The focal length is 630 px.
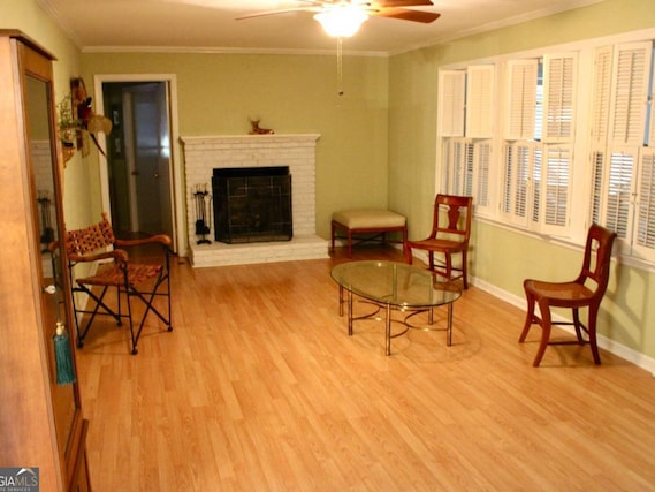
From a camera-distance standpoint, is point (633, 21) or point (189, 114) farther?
point (189, 114)

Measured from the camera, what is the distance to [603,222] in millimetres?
4282

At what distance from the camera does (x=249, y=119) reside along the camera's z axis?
24.0 ft

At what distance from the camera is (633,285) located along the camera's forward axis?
4.08m

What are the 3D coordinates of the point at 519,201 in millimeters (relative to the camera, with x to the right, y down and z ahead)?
(1606, -375, 5214)

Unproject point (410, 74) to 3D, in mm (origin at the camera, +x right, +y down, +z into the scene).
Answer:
(932, -1929, 7034)

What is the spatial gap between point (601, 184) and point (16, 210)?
3728 mm

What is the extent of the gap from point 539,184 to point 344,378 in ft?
7.39

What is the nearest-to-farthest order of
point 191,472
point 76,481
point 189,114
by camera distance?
point 76,481 < point 191,472 < point 189,114

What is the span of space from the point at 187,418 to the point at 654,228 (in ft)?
9.91

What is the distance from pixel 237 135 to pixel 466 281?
313 cm

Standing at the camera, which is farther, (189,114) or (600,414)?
(189,114)

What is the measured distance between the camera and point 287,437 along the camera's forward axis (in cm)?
323

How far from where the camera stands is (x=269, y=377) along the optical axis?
13.0 ft

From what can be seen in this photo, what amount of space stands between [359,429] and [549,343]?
1.67 metres

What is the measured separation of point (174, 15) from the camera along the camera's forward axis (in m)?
4.77

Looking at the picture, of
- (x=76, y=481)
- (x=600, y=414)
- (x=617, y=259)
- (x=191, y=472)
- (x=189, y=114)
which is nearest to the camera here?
(x=76, y=481)

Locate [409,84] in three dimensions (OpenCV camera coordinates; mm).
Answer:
(926, -1826, 7085)

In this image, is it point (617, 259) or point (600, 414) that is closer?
point (600, 414)

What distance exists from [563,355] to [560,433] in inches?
44.3

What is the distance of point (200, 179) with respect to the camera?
7.20 m

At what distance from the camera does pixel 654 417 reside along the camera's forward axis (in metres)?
3.37

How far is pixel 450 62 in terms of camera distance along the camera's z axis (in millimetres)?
6148
